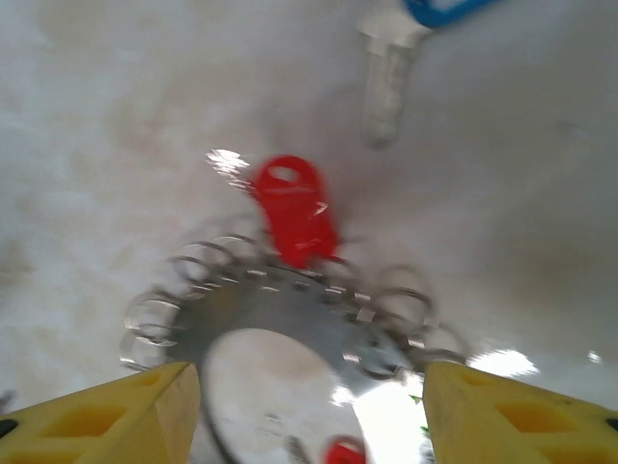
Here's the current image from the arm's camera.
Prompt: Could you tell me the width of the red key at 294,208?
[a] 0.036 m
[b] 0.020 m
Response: b

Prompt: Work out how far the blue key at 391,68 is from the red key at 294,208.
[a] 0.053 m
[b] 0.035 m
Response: a

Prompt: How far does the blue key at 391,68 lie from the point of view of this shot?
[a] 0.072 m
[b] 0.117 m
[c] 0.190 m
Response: b

